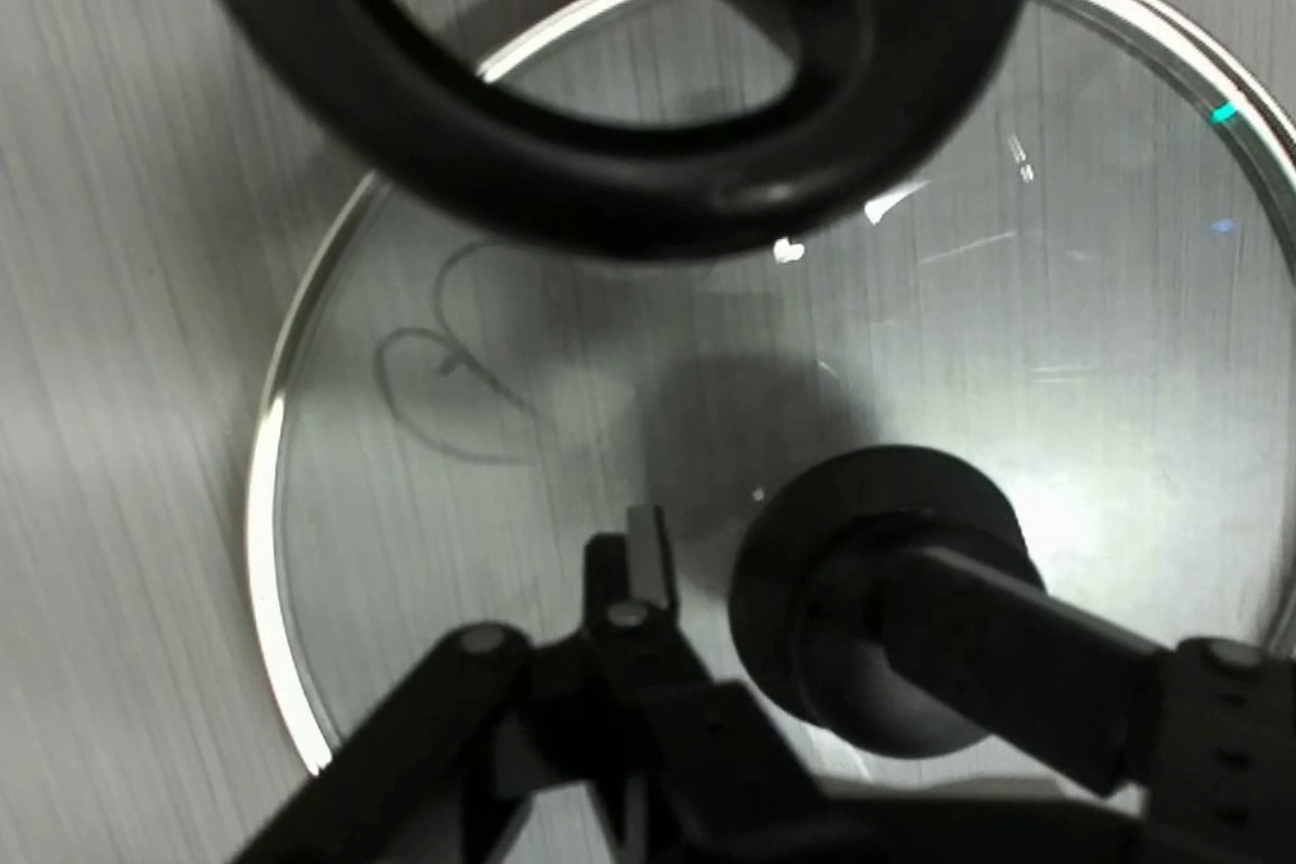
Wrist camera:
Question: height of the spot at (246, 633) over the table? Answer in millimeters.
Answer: Around 0 mm.

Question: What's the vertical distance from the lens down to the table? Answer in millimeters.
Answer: Around 197 mm.

